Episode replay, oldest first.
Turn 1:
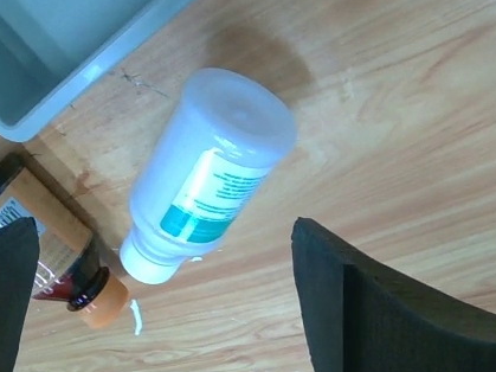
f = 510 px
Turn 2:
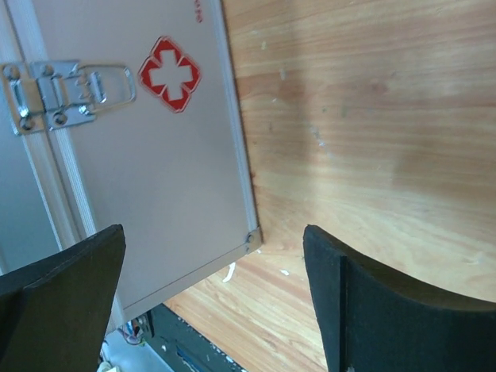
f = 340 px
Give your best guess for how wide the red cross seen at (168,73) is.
Around 3.2 cm
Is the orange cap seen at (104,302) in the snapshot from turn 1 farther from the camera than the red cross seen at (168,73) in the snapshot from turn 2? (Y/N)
Y
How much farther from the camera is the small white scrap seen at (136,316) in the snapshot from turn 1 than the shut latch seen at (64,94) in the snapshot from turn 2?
15.2 cm
